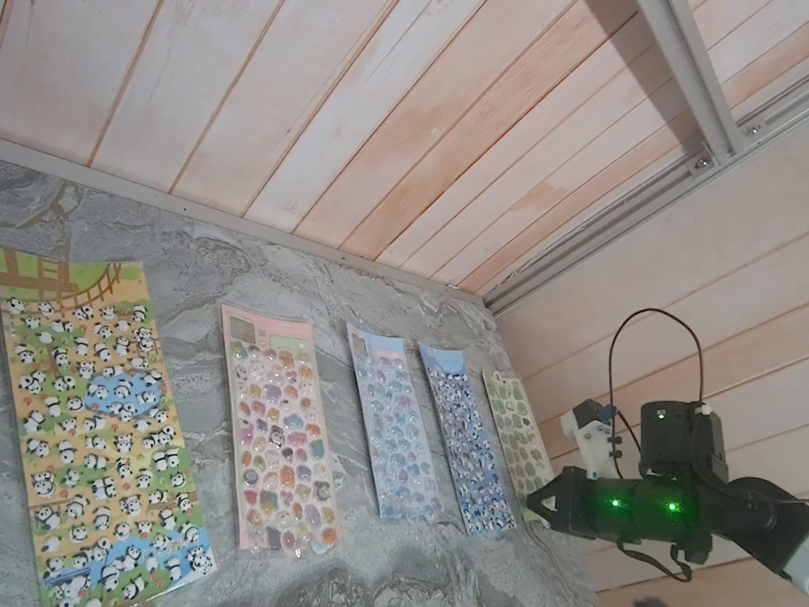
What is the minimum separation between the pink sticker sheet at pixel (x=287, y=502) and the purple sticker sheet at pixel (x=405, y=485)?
Around 6.0 cm
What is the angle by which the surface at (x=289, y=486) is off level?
Around 2 degrees
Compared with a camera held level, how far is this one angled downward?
Around 32 degrees
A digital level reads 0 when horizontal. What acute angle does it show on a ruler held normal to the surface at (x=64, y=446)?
Around 83 degrees
